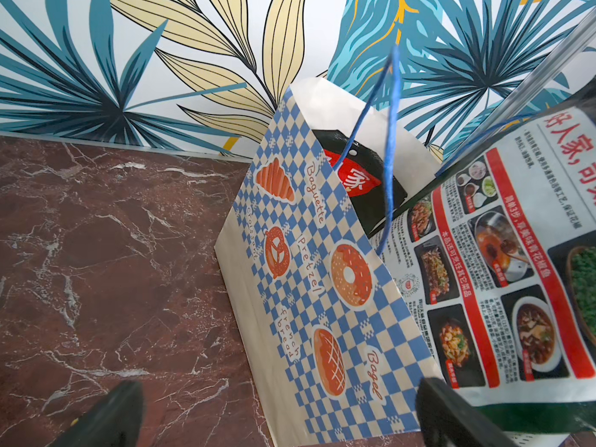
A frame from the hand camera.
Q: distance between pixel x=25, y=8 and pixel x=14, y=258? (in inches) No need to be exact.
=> 12
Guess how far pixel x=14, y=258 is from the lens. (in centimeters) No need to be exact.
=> 34
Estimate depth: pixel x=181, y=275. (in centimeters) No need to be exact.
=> 42
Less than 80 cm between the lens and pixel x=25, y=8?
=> Yes
